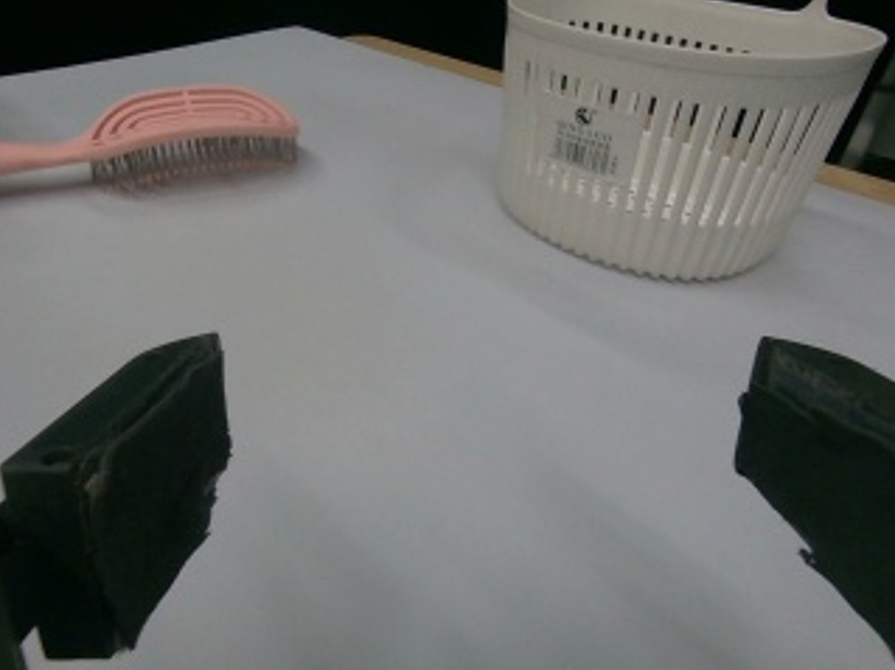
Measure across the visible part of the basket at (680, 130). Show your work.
Real span ≈ 14.4 cm
Edge pixels: (500, 138), (834, 138)
Span in pixels = 834 - 500 = 334 px
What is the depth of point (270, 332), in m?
0.248
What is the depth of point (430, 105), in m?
0.474
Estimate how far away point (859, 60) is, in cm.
22.7
